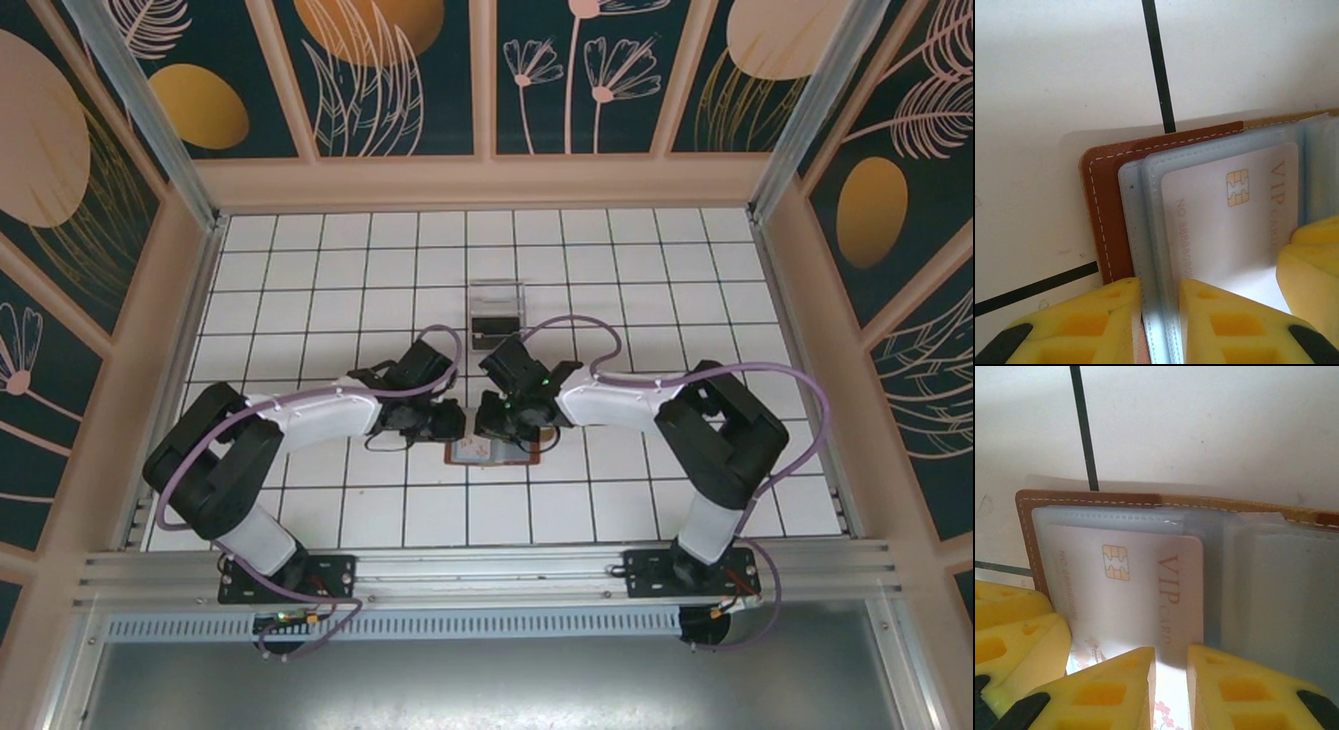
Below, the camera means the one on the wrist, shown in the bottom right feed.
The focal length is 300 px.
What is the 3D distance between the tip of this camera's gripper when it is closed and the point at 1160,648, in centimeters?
0.5

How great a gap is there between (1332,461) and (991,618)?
0.12 meters

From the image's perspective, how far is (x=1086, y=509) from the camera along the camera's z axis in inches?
3.68

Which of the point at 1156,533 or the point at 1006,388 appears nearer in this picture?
the point at 1156,533

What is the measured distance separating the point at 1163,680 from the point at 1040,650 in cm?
4.1

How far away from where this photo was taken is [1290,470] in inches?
2.81

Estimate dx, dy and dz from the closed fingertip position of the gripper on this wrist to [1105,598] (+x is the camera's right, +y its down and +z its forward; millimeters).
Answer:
(-21, -19, 5)

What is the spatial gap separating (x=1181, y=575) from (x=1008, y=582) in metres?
0.10

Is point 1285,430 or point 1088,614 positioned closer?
point 1285,430

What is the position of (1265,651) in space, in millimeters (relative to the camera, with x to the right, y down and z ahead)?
(30, 29, 81)

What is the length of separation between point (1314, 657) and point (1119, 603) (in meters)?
0.06

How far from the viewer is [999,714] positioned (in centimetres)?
7.6

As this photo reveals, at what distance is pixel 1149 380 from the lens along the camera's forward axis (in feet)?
0.27

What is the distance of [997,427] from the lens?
11.5cm

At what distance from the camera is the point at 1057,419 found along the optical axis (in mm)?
100

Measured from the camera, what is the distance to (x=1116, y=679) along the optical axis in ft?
0.23

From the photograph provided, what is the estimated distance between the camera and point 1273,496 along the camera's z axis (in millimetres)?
75

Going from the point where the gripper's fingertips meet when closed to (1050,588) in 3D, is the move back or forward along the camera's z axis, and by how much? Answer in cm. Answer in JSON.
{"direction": "forward", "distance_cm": 2.0}

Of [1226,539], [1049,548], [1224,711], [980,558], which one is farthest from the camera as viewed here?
[980,558]

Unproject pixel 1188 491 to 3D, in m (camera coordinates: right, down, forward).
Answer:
(0.009, -0.016, 0.086)

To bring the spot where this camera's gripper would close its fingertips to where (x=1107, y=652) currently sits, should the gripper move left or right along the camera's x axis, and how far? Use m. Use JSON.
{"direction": "left", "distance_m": 0.022}

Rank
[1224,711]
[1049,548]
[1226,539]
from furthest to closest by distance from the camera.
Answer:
[1049,548]
[1226,539]
[1224,711]

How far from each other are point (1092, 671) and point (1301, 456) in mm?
72

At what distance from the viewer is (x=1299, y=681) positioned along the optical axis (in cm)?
6.6

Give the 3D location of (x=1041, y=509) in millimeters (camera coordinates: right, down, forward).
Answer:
(-39, -13, 101)

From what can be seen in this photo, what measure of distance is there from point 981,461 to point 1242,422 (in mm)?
109

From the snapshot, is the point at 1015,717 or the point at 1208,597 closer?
the point at 1015,717
